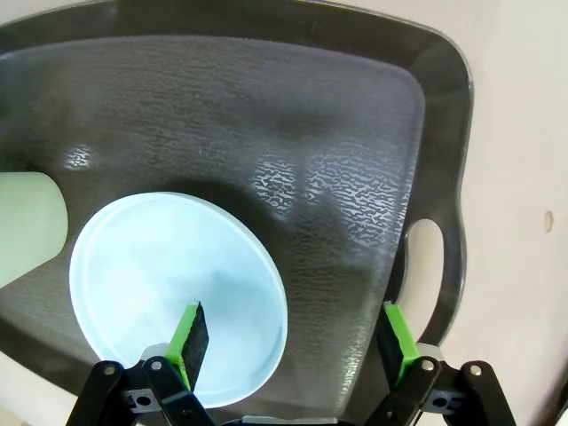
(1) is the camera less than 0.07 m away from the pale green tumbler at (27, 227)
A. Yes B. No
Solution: B
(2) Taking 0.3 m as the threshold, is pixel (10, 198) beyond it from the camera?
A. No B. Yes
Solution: A
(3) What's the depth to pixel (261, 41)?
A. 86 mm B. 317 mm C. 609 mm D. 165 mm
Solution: D
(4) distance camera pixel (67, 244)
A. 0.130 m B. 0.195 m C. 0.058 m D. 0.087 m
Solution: B
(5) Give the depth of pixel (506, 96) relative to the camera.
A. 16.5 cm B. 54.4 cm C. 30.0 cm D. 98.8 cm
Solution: A
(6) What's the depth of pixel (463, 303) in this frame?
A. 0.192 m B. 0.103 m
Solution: A
